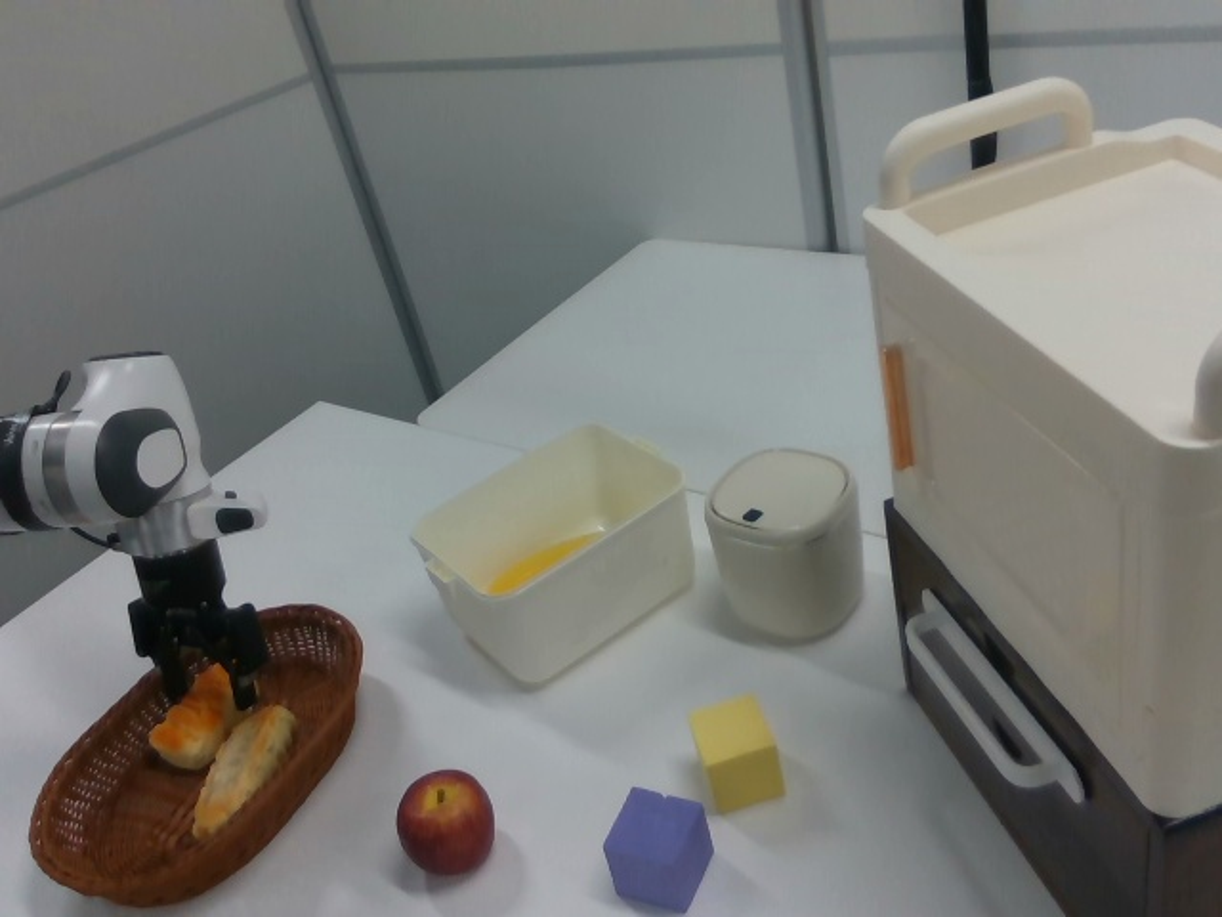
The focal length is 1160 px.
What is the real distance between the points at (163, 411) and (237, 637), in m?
0.220
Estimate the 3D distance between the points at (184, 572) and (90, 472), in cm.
16.7
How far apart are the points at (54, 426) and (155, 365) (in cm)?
10.5
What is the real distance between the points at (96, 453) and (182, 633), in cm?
24.9
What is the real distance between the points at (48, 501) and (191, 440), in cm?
14.7
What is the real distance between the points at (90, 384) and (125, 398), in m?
0.040
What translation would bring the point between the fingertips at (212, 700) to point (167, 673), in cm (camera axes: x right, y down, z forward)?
-4.6, -2.6, 0.3
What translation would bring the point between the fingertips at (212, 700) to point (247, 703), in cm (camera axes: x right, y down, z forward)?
4.4, -0.3, -3.3
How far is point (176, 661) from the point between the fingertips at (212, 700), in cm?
5.5
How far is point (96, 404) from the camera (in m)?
0.972
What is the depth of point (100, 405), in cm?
96.9
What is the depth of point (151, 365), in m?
1.018
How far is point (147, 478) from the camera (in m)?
0.959
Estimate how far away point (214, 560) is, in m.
1.091
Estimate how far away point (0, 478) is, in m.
0.938
